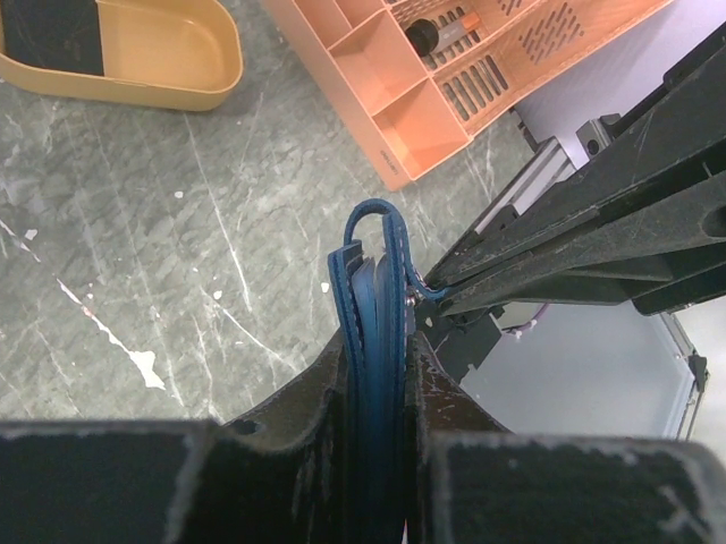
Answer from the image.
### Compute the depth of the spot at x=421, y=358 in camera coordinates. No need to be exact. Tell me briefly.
I'd say 11 cm.

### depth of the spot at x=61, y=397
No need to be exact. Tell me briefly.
Roughly 38 cm.

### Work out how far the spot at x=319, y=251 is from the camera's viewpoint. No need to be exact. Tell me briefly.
I'd estimate 51 cm.

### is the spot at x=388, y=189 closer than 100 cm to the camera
yep

